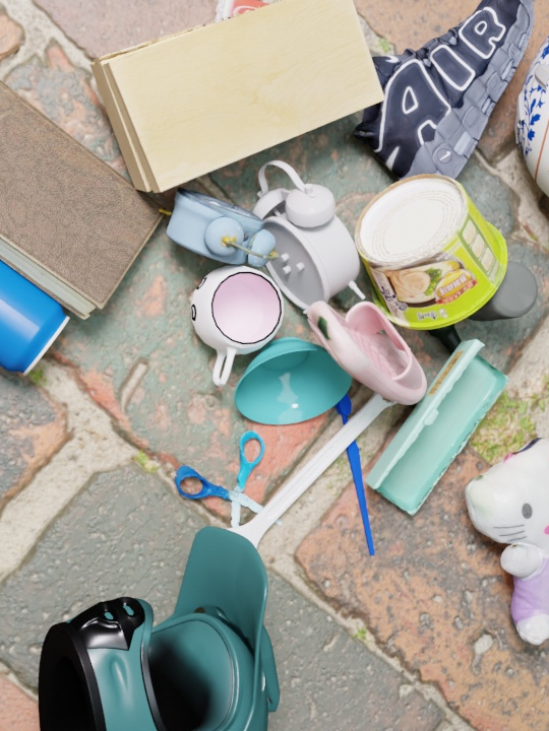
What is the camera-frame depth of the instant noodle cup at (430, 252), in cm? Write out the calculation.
Edges: (378, 194), (474, 314)
Actual size across the line of sight ≈ 15.5 cm
Size in pixels = √((474 - 378)² + (314 - 194)²) = 154 px
Focal length ≈ 930 px
Distance = focal length · actual size / size in pixels = 930 · 15.5 / 154 = 93.6 cm
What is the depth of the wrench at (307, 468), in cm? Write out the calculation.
Edges: (243, 537), (388, 401)
Actual size across the line of sight ≈ 20.9 cm
Size in pixels = √((388 - 243)² + (537 - 401)²) = 199 px
Distance = focal length · actual size / size in pixels = 930 · 20.9 / 199 = 97.7 cm
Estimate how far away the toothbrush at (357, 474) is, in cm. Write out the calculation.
Edges: (345, 393), (371, 556)
Actual size across the line of sight ≈ 17.7 cm
Size in pixels = √((371 - 345)² + (556 - 393)²) = 165 px
Distance = focal length · actual size / size in pixels = 930 · 17.7 / 165 = 99.8 cm
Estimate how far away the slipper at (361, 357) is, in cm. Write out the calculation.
Edges: (320, 301), (412, 405)
Actual size across the line of sight ≈ 13.6 cm
Size in pixels = √((412 - 320)² + (405 - 301)²) = 139 px
Distance = focal length · actual size / size in pixels = 930 · 13.6 / 139 = 91.0 cm
